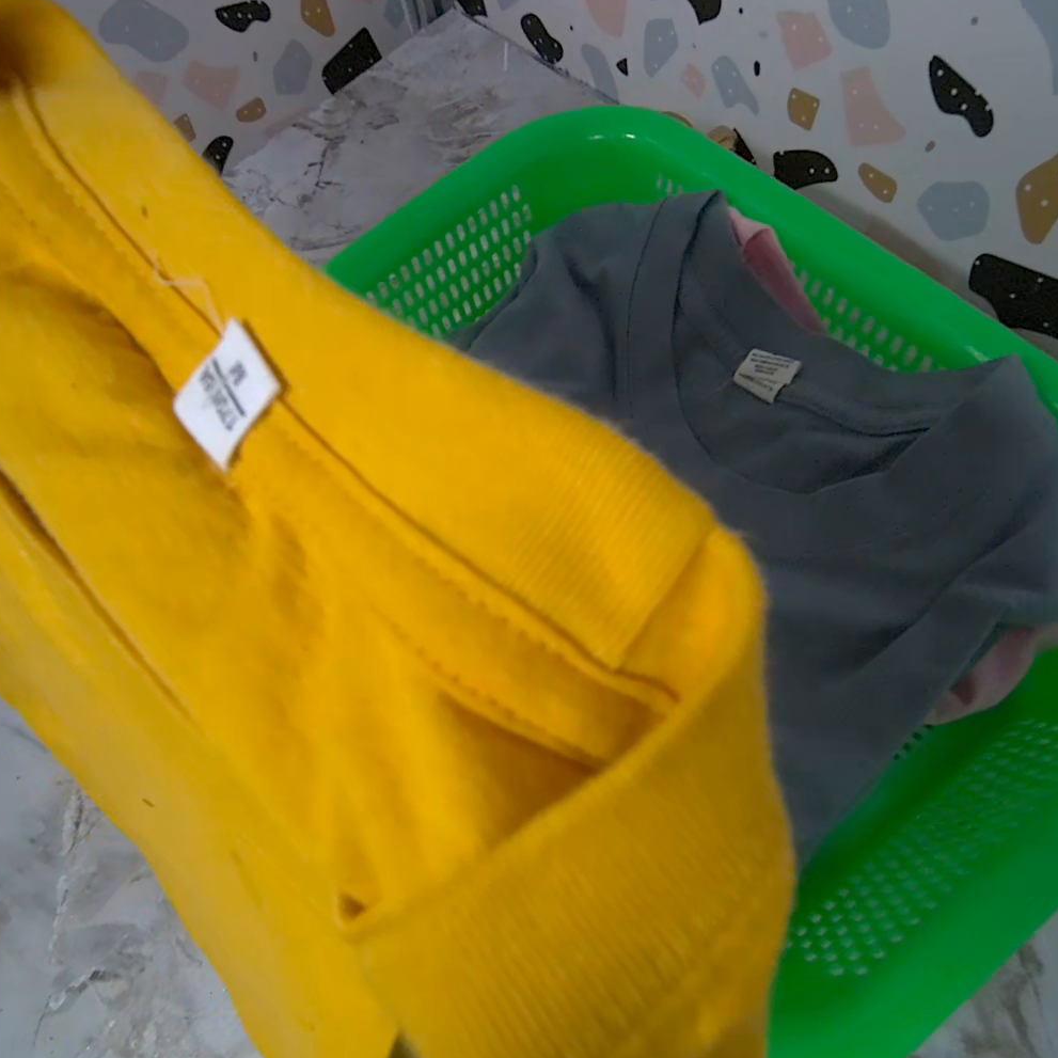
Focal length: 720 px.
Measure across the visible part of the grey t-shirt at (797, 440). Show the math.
Real size: about 23.1 cm
Opposite edges: (639, 205), (957, 678)
Size in pixels = sqrt((957 - 639)^2 + (678 - 205)^2) = 570 px
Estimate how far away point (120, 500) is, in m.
0.11
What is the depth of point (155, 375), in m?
0.11
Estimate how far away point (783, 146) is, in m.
0.45
